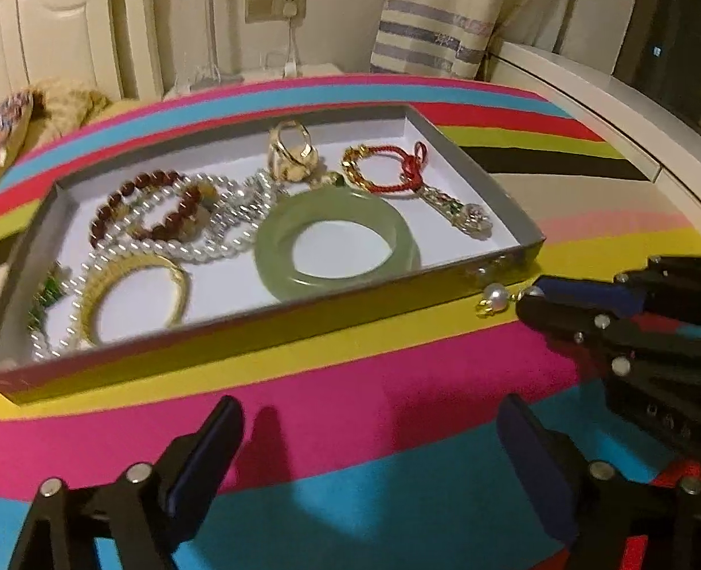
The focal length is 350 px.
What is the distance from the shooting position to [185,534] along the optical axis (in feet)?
0.199

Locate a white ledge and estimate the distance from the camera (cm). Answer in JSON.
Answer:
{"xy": [602, 100], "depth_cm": 35.1}

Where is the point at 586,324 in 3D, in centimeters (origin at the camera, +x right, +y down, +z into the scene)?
(9.8, 1.5, 12.3)

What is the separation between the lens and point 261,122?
0.765 feet

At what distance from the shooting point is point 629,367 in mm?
89

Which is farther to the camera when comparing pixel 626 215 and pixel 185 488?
pixel 626 215

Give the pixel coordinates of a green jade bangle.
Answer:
(273,255)

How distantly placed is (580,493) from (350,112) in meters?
0.267

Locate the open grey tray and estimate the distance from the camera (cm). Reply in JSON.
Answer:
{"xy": [281, 324], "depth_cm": 13.6}

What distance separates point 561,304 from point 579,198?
0.169 metres

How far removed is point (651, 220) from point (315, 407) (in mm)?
346

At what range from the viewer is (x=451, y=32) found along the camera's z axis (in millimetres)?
628

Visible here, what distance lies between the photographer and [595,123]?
378mm

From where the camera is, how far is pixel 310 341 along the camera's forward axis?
15.1cm

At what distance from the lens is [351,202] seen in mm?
190

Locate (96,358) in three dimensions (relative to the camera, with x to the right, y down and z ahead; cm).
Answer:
(-10.2, 2.7, 11.2)

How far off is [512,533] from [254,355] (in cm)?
12.7

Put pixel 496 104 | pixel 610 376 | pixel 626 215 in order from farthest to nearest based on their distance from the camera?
pixel 496 104, pixel 626 215, pixel 610 376

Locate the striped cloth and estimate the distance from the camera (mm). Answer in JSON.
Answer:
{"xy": [350, 508], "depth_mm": 107}

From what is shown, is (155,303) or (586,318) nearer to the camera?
(586,318)

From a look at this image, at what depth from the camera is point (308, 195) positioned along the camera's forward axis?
0.607 feet
